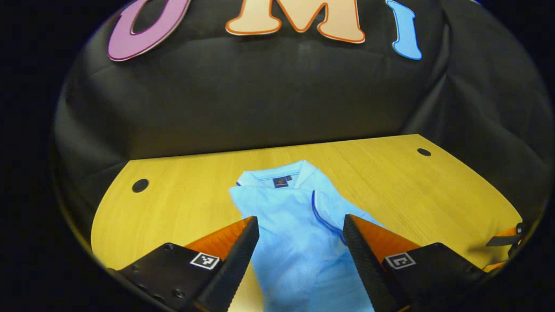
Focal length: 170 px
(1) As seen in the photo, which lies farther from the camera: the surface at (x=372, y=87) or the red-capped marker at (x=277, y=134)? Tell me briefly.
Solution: I can't spot any red-capped marker.
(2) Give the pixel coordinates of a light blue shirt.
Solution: (x=303, y=244)
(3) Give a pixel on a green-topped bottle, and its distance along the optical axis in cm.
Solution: I'd need a view that shows the green-topped bottle, and this one doesn't.
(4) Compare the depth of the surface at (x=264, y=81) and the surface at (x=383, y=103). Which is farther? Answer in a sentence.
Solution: Comparing how far the surface at (x=264, y=81) and the surface at (x=383, y=103) are from the camera, the farther is the surface at (x=383, y=103).
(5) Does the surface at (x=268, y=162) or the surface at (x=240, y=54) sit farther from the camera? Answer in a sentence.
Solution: Of the surface at (x=268, y=162) and the surface at (x=240, y=54), the more distant from the viewpoint is the surface at (x=268, y=162).
